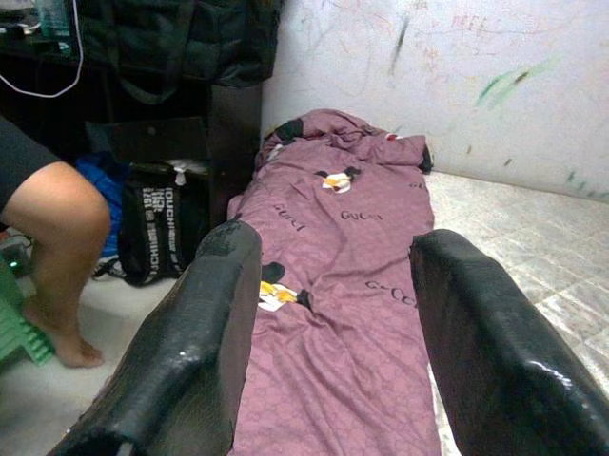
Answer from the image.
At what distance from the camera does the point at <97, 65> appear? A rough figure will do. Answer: It's about 90 cm away.
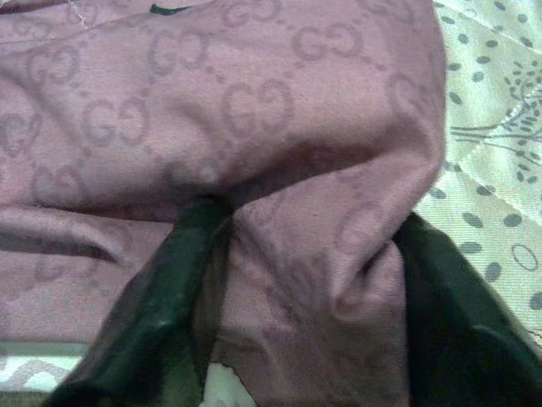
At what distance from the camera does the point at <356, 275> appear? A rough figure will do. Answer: It's about 7 cm away.
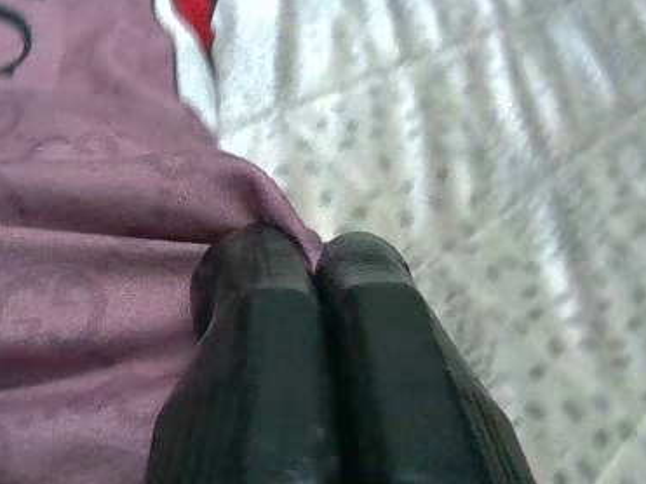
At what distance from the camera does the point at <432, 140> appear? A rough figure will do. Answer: It's about 36 cm away.
